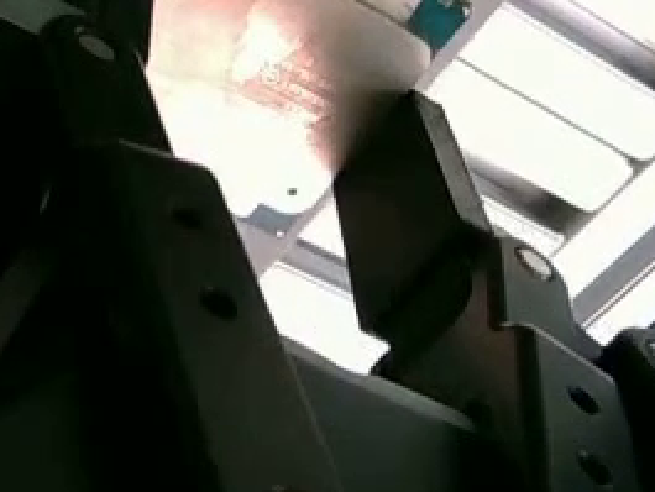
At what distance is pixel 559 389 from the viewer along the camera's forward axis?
98 mm

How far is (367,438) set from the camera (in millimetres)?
86

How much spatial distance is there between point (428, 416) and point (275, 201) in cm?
7.2

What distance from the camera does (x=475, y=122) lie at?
21.4cm

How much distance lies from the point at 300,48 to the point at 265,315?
6.8 centimetres

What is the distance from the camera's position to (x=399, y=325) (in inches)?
5.29

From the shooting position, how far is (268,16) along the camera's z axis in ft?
0.449

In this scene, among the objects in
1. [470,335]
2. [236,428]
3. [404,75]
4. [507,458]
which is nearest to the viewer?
[236,428]

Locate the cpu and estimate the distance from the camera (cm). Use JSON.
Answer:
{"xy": [273, 65], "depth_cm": 14.2}

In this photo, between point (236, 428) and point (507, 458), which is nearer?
point (236, 428)

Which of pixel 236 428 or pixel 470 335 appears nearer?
pixel 236 428

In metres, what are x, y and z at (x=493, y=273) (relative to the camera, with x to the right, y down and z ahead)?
(0.019, 0.003, 0.119)

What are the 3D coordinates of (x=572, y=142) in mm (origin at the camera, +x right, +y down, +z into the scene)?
(53, -23, 220)

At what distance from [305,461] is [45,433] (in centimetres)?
1.9

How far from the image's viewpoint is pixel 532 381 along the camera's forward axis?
0.097m

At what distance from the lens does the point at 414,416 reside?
0.092m

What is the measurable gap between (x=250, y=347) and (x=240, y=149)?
7.7 cm

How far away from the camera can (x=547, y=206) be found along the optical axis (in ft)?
0.766
